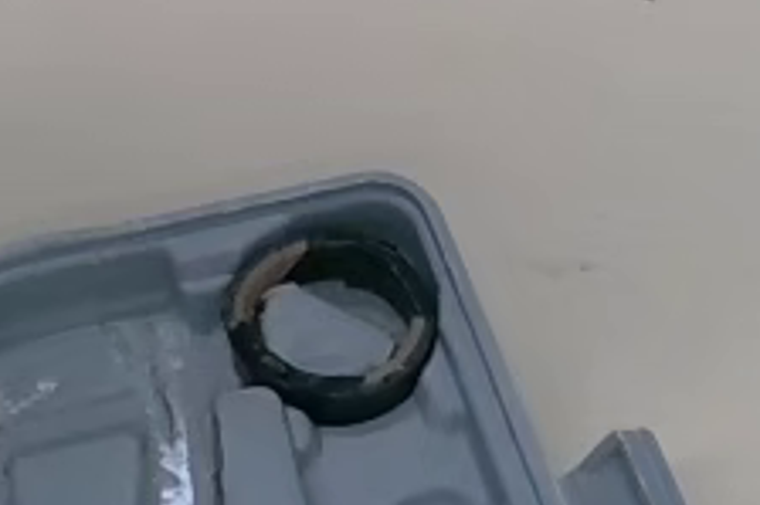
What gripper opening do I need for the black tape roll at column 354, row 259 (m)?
0.048 meters

